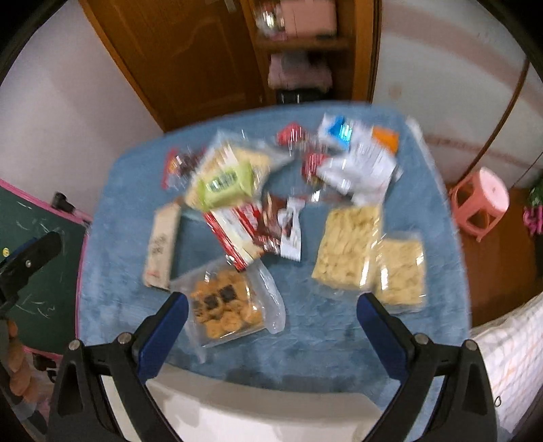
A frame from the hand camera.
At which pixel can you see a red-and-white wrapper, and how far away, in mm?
(244, 231), 219 millimetres

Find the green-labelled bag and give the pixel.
(226, 182)

